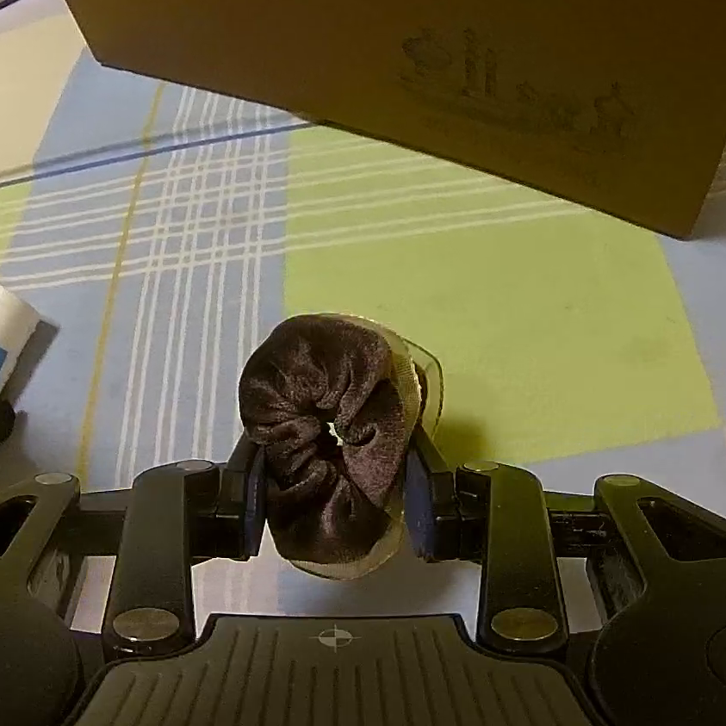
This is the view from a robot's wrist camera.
Grasp planning: width of the soft scrunchie?
=> 1.2 inches
Measure longest side of the soft scrunchie.
=> 2.0 inches
Checking: how far is the box near (573, 63) from my camera right now?
=> 7.6 inches
